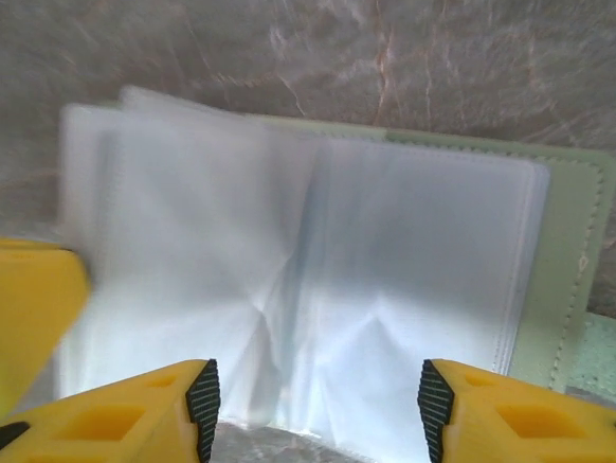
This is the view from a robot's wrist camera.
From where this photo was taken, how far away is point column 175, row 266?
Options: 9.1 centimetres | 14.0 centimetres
14.0 centimetres
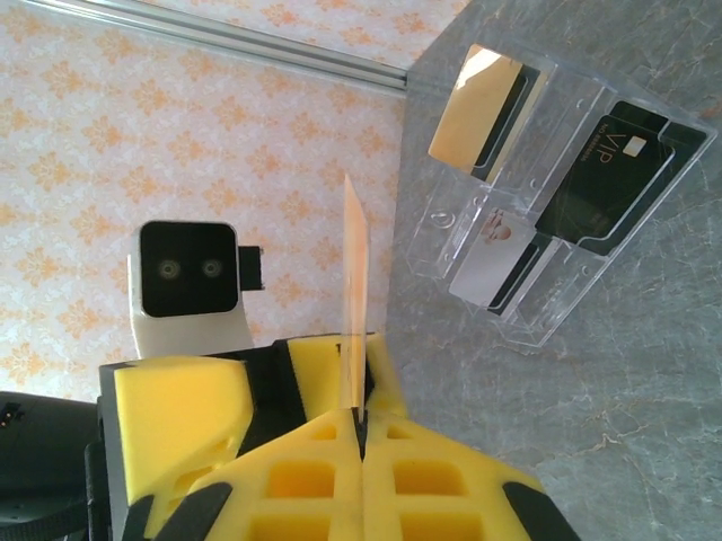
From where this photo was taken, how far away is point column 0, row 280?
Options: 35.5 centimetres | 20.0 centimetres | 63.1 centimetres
63.1 centimetres
